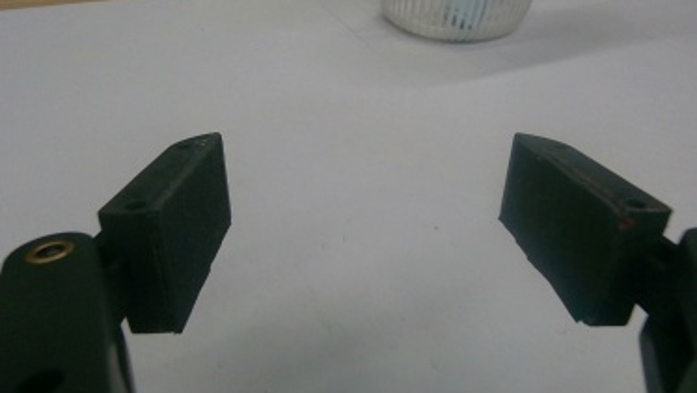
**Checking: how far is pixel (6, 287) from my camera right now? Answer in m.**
Around 0.062 metres.

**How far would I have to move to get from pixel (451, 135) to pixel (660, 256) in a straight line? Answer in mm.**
Around 166 millimetres.

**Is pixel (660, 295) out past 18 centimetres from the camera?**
No.

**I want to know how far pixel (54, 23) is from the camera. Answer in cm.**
Around 30.5 centimetres.

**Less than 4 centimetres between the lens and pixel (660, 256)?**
No.

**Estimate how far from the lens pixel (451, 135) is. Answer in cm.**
Around 23.5 centimetres.

